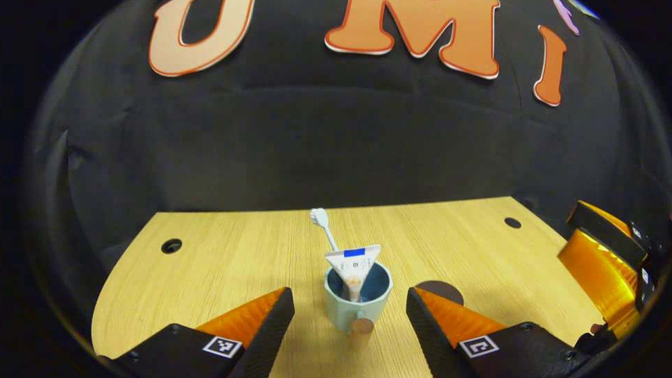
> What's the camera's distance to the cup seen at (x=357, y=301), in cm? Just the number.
22.1
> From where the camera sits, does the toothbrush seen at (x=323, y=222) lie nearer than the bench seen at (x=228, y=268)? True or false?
True
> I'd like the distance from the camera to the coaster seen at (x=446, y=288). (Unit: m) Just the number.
0.326
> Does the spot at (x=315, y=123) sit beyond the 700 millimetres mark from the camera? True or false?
False
